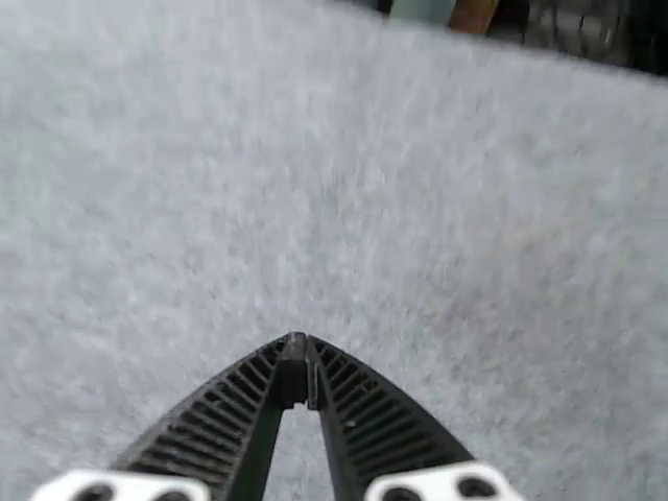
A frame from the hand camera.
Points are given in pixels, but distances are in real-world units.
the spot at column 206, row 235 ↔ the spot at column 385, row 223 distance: 11.0 centimeters
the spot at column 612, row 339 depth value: 27.2 centimeters
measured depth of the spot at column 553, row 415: 26.2 centimeters
